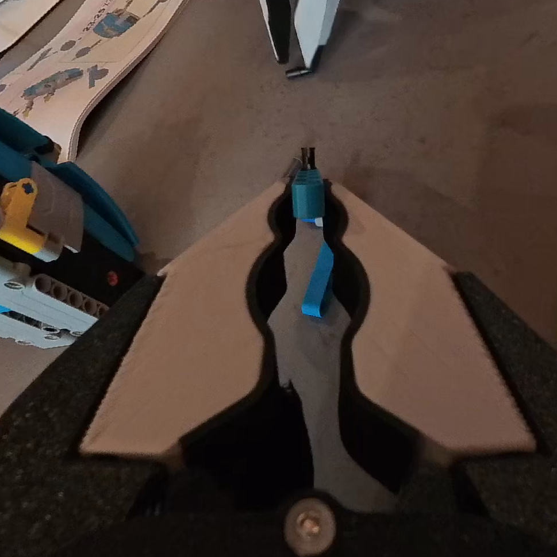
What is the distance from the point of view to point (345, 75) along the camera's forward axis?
0.787ft

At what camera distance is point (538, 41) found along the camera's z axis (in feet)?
0.644

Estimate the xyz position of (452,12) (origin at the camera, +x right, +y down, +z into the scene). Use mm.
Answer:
(94, -145, 227)

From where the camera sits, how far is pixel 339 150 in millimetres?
220

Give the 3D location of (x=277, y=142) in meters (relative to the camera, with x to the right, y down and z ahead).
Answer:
(0.001, -0.074, 0.239)

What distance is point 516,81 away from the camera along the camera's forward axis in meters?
0.192

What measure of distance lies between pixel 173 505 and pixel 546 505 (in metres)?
0.046

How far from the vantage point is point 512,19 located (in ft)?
0.682

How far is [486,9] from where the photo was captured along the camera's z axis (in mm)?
217

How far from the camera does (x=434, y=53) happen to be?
0.220m

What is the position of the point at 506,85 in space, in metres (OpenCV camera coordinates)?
(0.105, -0.089, 0.194)

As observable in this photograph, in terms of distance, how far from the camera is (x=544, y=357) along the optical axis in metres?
0.076

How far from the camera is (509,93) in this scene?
0.192 metres
